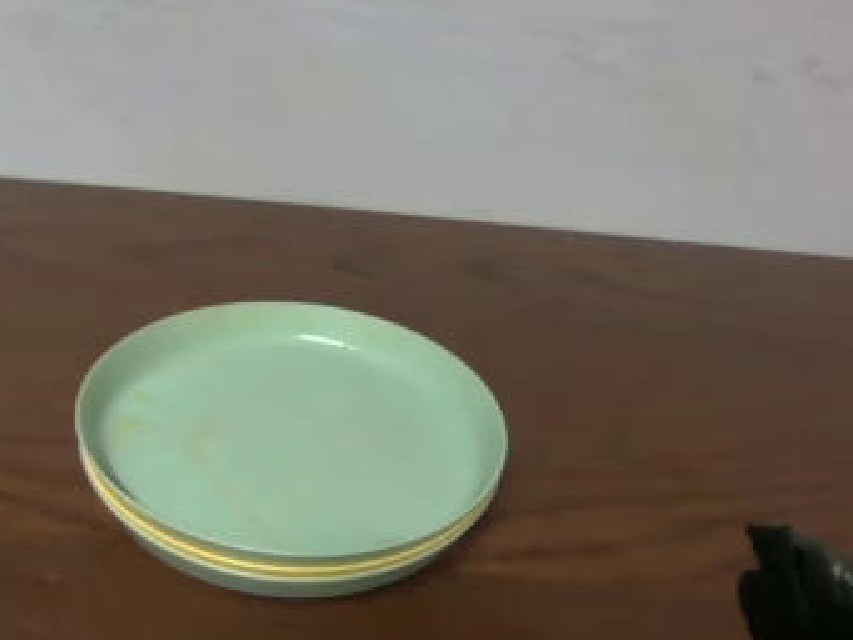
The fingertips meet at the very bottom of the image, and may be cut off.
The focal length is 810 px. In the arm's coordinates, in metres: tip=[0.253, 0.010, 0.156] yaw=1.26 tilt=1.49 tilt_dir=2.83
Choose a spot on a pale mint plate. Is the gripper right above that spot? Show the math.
Pale mint plate: at (291, 431)
Where the gripper would land: below the image
Error right in the image ≈ -0.005 m
Error up in the image ≈ 0.235 m
Image right, in the arm's axes = (cos(yaw), sin(yaw)) = (cos(1.26), sin(1.26)) = (0.306, 0.952)
Image up, in the arm's axes = (-sin(yaw), cos(yaw)) = (-0.952, 0.306)
Move = error right × image right + error up × image up = -0.005 × (0.306, 0.952) + 0.235 × (-0.952, 0.306) = (-0.225, 0.067) m
New position = tip + move = (0.253, 0.010) + (-0.225, 0.067) = (0.028, 0.077) m
Distance to move = √((-0.225)² + 0.067²) = 0.235 m
Lined up (within 0.02 m)? 0.235 ≥ 0.02, so no
